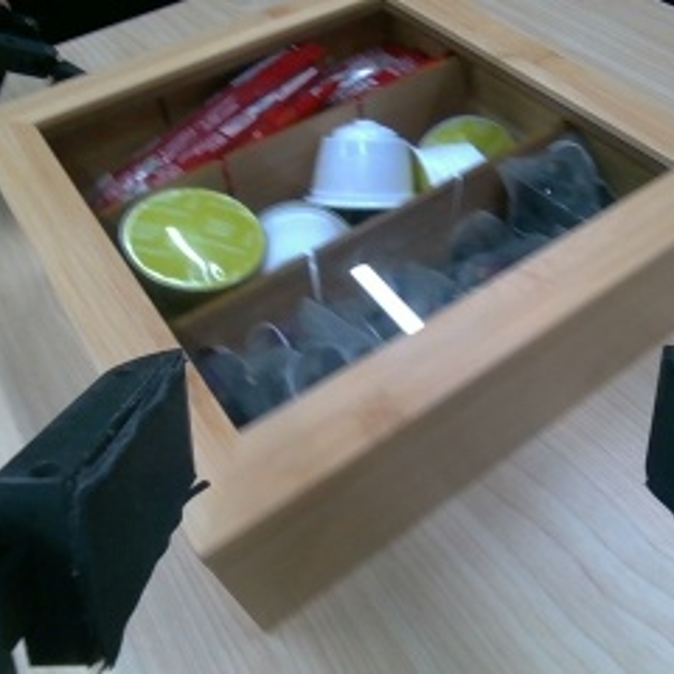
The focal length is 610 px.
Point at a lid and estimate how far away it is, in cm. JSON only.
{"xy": [192, 234], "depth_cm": 23.4}
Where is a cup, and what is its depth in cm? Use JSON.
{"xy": [360, 181], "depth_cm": 25.5}
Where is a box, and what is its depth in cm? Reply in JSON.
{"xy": [329, 473], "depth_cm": 16.0}
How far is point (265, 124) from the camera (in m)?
0.280
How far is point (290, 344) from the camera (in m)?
0.213
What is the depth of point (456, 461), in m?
0.213
